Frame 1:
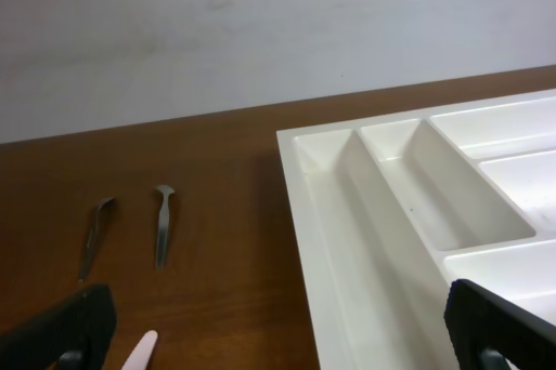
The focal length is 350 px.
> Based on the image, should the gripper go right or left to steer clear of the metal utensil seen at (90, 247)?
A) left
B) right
B) right
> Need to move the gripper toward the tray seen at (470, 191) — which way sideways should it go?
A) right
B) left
A) right
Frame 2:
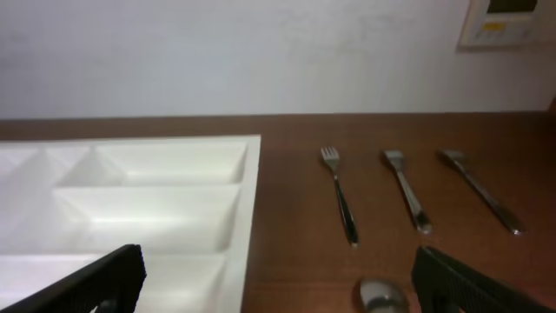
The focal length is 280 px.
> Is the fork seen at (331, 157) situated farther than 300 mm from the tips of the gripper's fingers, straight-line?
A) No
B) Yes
B) Yes
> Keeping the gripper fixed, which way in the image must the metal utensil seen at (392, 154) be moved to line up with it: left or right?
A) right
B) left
B) left
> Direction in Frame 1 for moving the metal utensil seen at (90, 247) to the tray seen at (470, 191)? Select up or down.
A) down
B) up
B) up
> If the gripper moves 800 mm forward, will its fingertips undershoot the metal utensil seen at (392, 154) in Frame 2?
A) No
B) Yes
A) No
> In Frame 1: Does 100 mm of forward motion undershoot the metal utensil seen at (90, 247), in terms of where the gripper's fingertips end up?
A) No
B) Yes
B) Yes
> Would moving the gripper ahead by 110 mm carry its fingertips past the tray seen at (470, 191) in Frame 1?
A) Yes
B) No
B) No
